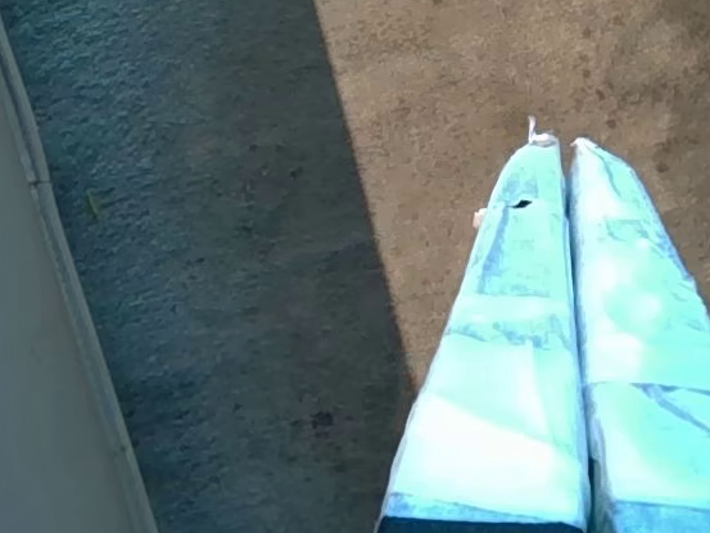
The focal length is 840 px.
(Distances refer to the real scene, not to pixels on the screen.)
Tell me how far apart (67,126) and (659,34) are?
411mm

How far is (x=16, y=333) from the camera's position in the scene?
1.293 feet

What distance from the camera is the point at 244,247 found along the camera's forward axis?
604 mm

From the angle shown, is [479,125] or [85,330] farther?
[479,125]

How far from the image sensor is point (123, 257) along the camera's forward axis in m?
0.621

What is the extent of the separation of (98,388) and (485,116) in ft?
0.947

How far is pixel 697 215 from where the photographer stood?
0.539 metres

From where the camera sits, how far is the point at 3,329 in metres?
0.386

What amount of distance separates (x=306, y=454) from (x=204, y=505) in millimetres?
87

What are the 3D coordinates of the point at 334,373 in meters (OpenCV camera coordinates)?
(-0.012, 0.076, 0.610)

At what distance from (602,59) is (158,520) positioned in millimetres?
461

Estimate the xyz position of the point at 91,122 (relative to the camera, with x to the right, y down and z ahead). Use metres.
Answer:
(-0.179, -0.101, 0.605)

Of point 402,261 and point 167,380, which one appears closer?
point 402,261

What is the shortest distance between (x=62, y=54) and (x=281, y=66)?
15.2 centimetres

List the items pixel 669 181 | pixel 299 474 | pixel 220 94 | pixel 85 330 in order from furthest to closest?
1. pixel 299 474
2. pixel 220 94
3. pixel 669 181
4. pixel 85 330

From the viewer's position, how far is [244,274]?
60.8 centimetres

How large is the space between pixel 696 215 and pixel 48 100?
454 mm

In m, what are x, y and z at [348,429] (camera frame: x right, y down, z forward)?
(-0.002, 0.117, 0.617)

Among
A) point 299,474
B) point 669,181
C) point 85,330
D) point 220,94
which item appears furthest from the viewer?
point 299,474

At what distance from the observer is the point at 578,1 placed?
0.526m

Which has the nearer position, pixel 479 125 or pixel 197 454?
pixel 479 125

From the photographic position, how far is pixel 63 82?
1.978ft

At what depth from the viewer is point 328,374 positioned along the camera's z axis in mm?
612
